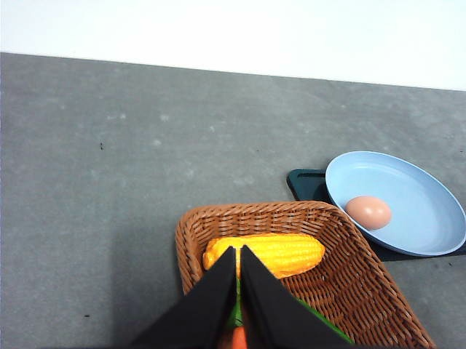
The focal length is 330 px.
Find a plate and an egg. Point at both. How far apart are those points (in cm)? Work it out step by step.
Plate: pixel (426, 225), depth ≈ 49.2 cm
Egg: pixel (369, 211), depth ≈ 43.3 cm
Difference across the image ≈ 11.0 cm
Depth difference = 49.2 - 43.3 = 5.9 cm
Straight-line distance = √(difference across the image² + depth difference²) = √(11.0² + 5.9²) = 12.5 cm
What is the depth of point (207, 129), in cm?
57.0
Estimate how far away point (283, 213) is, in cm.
37.2
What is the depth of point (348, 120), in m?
0.708
